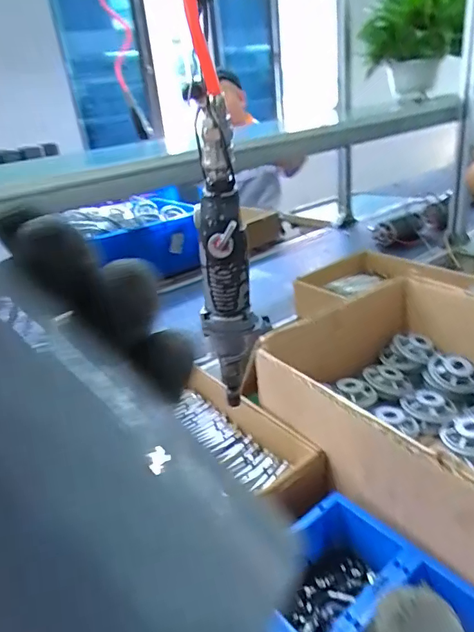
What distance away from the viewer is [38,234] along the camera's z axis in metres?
0.105

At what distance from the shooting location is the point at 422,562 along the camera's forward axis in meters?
0.455

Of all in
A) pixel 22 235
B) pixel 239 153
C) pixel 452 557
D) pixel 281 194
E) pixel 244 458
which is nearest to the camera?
pixel 22 235

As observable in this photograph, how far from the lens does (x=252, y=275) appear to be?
1.369 m

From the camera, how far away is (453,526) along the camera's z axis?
455 millimetres

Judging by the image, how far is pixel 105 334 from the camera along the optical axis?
0.113m

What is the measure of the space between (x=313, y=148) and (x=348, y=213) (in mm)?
802

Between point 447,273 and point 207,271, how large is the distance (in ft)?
2.687

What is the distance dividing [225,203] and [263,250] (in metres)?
1.277

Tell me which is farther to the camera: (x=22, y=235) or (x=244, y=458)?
(x=244, y=458)

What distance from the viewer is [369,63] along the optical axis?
1581 mm

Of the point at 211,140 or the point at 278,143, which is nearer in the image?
the point at 211,140

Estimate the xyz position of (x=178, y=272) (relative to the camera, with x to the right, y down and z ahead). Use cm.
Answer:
(-18.6, -13.7, 146.5)

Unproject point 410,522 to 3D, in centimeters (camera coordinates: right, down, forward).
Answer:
(18.1, 21.5, 48.4)

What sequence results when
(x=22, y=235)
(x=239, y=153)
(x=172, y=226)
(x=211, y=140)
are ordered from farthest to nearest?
1. (x=172, y=226)
2. (x=239, y=153)
3. (x=211, y=140)
4. (x=22, y=235)

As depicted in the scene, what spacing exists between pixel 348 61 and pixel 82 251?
164.3 cm

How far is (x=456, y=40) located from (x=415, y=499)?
1.440 metres

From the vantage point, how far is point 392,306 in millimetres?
827

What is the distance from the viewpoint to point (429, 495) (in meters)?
0.469

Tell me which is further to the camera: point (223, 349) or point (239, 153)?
point (239, 153)

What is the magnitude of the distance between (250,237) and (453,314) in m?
0.909

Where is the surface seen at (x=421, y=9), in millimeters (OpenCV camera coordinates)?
(541, -899, 1359)

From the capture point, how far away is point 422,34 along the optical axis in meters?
1.374
